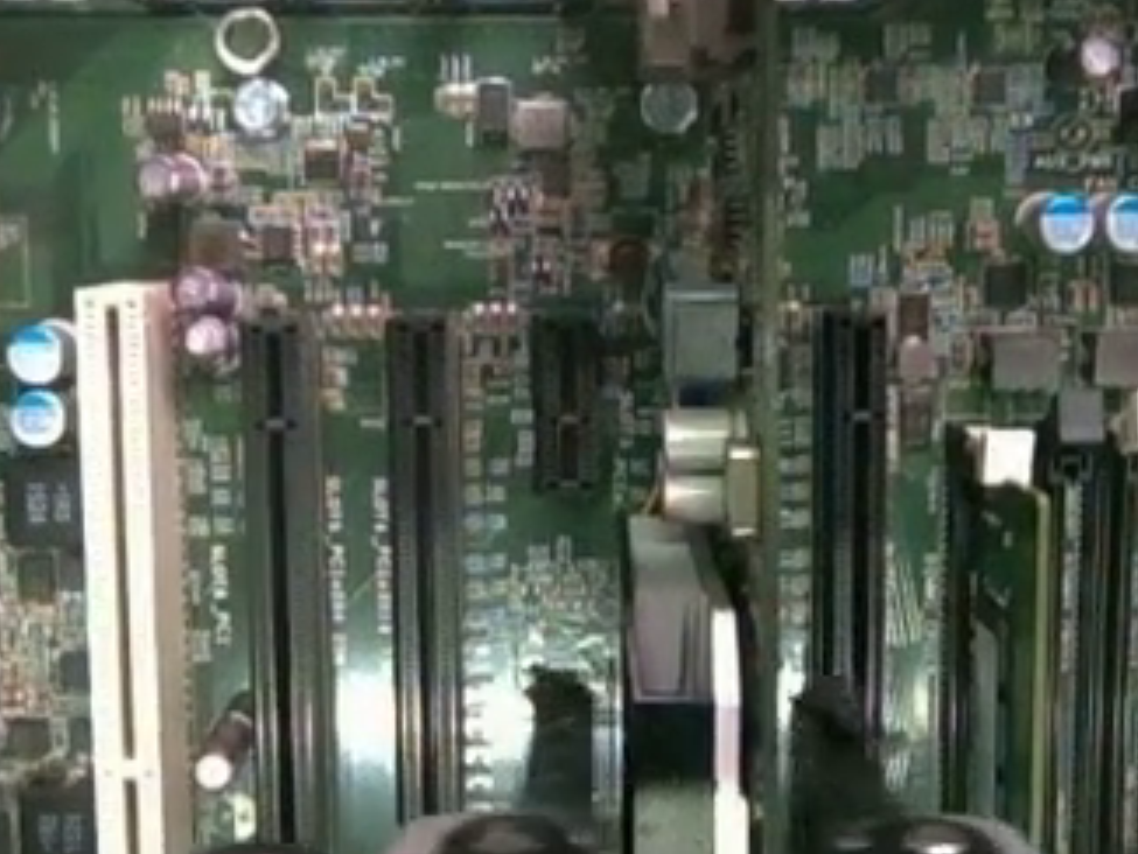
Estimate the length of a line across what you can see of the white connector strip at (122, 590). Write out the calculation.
Real size ≈ 1.3 cm
Opposite edges: (85, 592), (183, 588)
Size in the image = √((183 - 85)² + (592 - 588)²) = 98 px
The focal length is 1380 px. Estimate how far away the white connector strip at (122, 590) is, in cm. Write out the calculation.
Depth = focal length · real size / size in the image = 1380 · 1.3 / 98 = 18.3 cm
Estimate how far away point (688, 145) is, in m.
0.199
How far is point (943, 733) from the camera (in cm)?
20.6
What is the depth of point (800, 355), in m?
0.200
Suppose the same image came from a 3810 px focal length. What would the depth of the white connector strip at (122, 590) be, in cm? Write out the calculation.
Depth = focal length · real size / size in the image = 3810 · 1.3 / 98 = 50.5 cm
